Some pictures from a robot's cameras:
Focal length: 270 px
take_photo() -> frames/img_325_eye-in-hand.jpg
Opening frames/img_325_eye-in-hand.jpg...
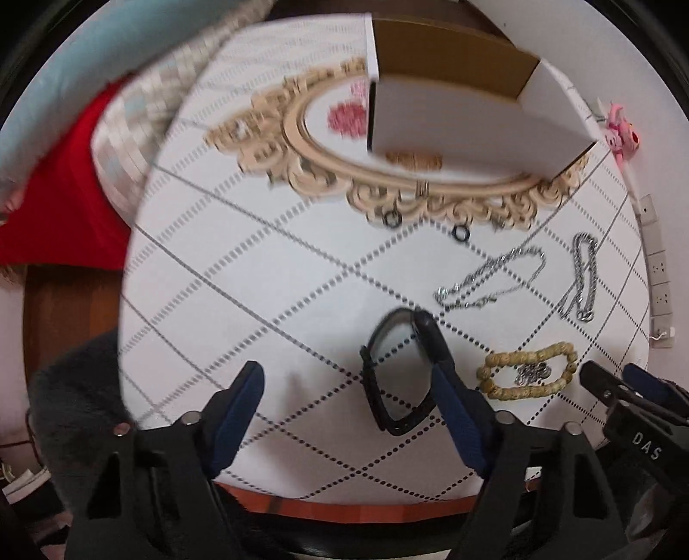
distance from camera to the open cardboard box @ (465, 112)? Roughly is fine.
about 125 mm

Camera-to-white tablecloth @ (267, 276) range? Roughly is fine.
about 165 mm

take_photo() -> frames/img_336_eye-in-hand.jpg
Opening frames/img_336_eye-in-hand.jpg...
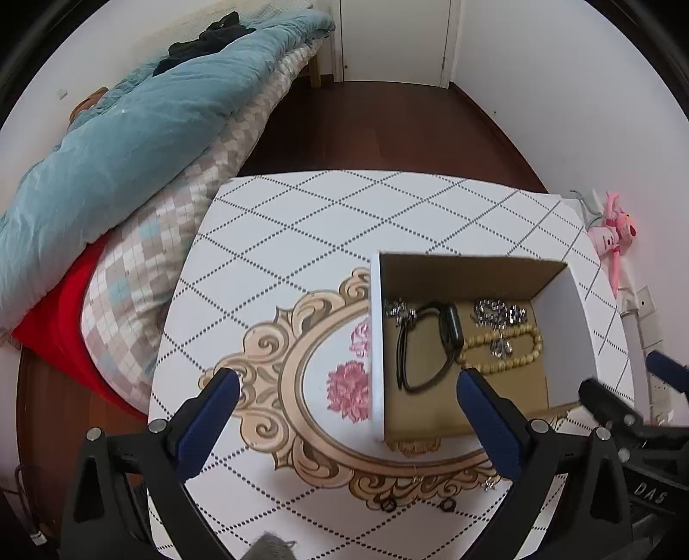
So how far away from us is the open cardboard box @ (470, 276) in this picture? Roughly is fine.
about 188 mm

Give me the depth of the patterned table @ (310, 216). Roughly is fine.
about 279 mm

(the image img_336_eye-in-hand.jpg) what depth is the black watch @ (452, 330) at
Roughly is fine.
about 182 mm

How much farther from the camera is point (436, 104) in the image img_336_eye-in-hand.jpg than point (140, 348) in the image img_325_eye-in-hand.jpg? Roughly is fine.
1193 mm

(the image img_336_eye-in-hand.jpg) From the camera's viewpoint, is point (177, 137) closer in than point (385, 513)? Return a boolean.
false

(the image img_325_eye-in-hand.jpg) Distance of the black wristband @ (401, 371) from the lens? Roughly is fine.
about 155 mm

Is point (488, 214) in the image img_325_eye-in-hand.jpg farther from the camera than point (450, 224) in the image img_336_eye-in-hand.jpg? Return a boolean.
false

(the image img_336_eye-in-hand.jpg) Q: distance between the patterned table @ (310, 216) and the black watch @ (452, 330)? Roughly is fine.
about 189 mm

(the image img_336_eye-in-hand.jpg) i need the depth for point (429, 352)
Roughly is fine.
about 205 mm

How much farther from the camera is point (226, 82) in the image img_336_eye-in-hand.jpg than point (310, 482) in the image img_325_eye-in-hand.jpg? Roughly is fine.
167 mm

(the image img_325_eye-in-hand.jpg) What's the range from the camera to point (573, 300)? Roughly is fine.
about 156 mm

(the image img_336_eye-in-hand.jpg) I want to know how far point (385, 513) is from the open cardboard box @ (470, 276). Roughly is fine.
about 195 mm

